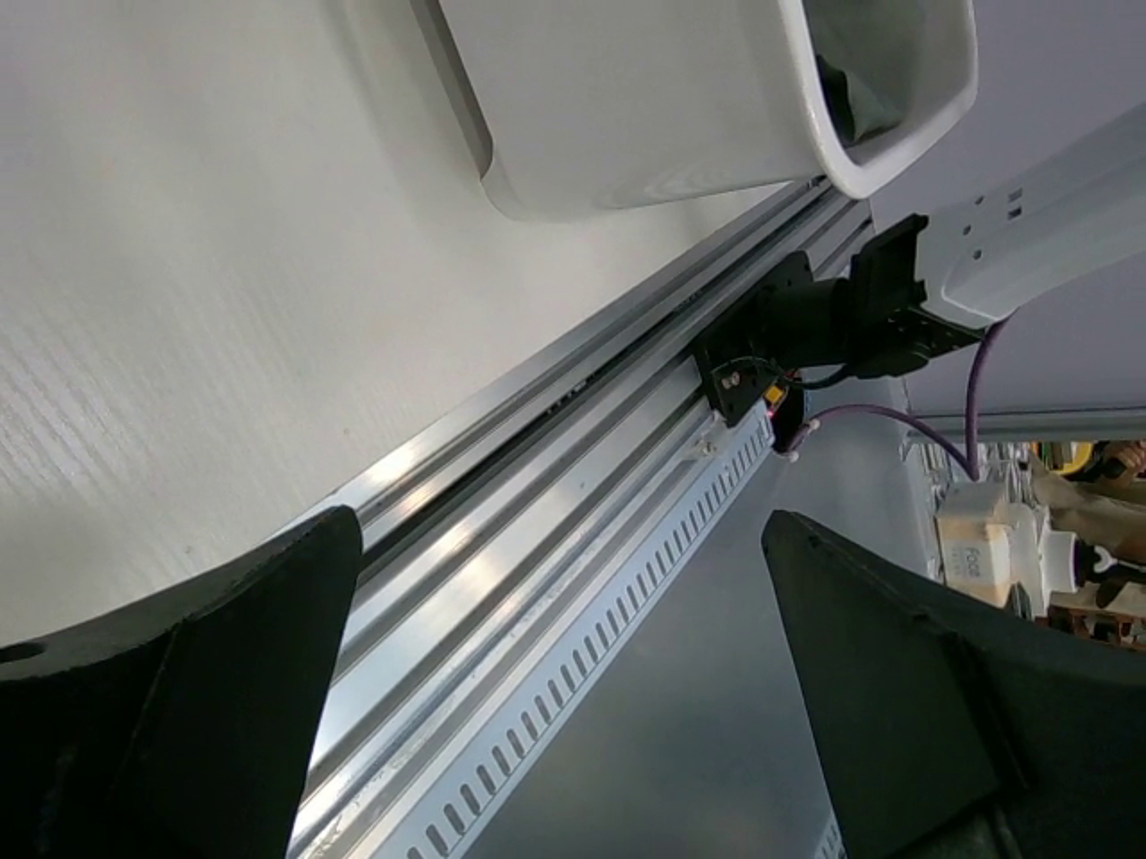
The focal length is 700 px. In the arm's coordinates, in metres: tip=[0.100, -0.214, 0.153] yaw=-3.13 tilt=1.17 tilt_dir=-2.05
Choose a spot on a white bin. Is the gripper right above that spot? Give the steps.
White bin: at (618, 102)
Spot straight below the gripper: (256, 508)
Offset right in the picture: about 0.081 m
Offset up in the picture: about 0.150 m
Picture right, in the arm's axes = (cos(yaw), sin(yaw)) = (cos(-3.13), sin(-3.13)) = (-1.000, -0.012)
Picture up, in the arm's axes = (-sin(yaw), cos(yaw)) = (0.012, -1.000)
Move = offset right * picture right + offset up * picture up = 0.081 * (-1.000, -0.012) + 0.150 * (0.012, -1.000) = (-0.079, -0.151) m
Target = tip + move = (0.100, -0.214) + (-0.079, -0.151) = (0.021, -0.365) m
Distance to move = sqrt((-0.079)^2 + (-0.151)^2) = 0.170 m
Lined up (within 0.02 m)? 0.170 >= 0.02, so no
